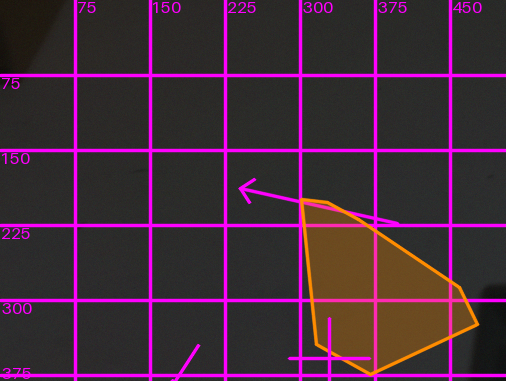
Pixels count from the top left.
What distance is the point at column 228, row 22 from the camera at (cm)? 48.8
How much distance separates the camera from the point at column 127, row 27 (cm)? 49.3
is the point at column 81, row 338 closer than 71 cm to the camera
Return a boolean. True
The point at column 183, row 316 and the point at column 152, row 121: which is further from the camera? point at column 152, row 121
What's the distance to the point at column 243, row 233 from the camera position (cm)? 32.8
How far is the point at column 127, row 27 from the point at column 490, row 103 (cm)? 23.9
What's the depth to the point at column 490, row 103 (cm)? 38.9
